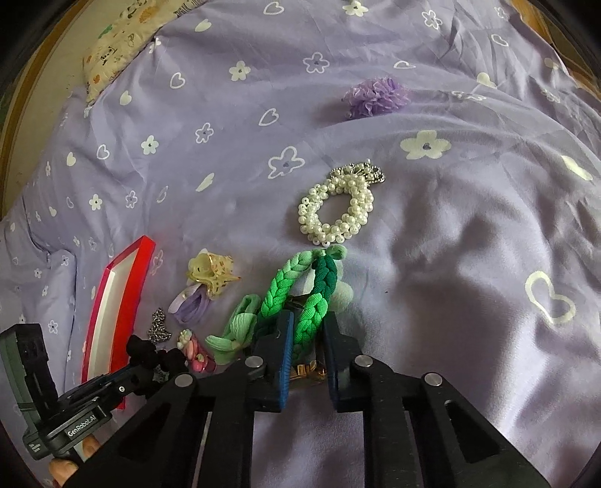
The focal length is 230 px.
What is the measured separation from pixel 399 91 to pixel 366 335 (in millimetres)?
244

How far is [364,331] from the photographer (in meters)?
0.117

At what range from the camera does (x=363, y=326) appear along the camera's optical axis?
11.9cm

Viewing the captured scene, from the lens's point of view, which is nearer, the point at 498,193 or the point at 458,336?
the point at 458,336

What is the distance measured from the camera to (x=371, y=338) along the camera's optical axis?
11.3cm

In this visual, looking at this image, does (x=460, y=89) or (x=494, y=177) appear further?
(x=460, y=89)

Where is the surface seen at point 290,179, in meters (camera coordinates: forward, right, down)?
(0.215, -0.015, -0.075)

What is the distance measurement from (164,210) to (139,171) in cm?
17.4

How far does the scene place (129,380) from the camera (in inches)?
5.04

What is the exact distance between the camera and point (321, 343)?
107 millimetres

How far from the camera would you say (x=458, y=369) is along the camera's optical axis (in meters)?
0.075

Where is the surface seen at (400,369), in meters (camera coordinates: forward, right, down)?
(0.096, 0.046, 0.054)

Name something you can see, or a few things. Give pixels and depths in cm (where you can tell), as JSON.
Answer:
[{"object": "lilac bedspread", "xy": [469, 244], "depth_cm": 10.7}, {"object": "green braided band", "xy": [301, 297]}, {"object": "pearl bracelet", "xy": [336, 212]}, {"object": "pale green tie", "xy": [237, 330]}]

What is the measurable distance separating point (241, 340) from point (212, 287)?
0.201 feet

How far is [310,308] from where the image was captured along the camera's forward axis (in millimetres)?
114

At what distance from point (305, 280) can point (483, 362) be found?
10.9 centimetres

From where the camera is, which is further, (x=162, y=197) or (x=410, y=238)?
(x=162, y=197)

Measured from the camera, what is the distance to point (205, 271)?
0.172 metres
